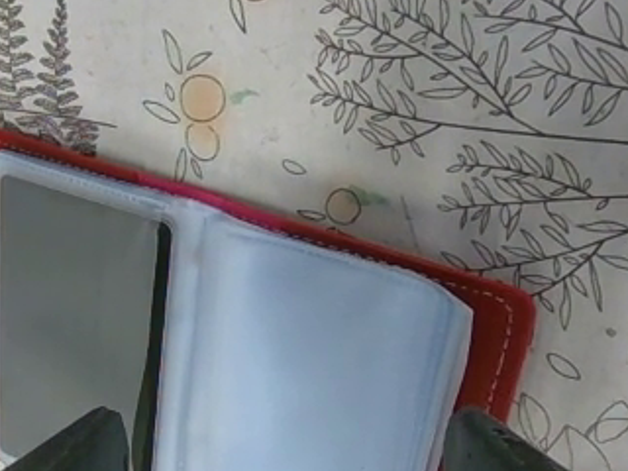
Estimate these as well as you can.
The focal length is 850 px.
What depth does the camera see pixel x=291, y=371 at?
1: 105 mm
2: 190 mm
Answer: 2
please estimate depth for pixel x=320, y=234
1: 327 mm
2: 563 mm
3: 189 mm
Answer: 3
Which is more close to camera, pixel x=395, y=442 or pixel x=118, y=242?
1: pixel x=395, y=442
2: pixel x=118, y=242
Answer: 1
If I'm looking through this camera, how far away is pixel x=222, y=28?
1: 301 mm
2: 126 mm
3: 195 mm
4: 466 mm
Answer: 3
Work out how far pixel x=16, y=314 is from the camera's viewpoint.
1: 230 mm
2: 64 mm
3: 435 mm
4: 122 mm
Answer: 1
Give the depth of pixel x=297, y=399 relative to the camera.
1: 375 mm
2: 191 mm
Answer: 2
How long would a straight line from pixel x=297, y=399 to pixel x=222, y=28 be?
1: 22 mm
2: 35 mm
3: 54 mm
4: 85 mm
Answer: 4
